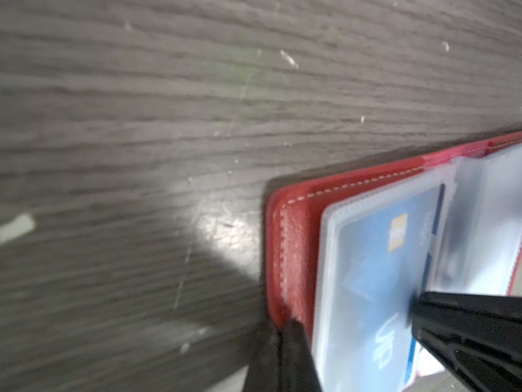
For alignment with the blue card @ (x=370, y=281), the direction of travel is right.
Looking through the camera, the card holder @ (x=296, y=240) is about 3 in away.
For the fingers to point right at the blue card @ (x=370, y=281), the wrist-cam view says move up.
